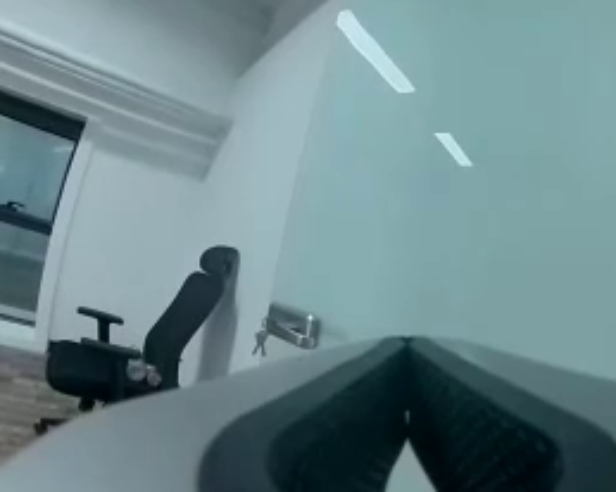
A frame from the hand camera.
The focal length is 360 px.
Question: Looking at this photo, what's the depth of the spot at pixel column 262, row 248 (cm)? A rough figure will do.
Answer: 155 centimetres

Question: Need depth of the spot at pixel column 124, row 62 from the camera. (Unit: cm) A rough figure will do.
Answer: 247 centimetres

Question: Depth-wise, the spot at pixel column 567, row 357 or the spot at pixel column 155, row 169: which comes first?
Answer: The spot at pixel column 567, row 357

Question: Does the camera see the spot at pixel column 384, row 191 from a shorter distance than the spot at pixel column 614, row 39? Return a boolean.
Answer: False

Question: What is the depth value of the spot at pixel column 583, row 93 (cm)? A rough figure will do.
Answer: 38 centimetres

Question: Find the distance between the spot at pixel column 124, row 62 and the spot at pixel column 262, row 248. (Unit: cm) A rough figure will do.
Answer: 203 centimetres

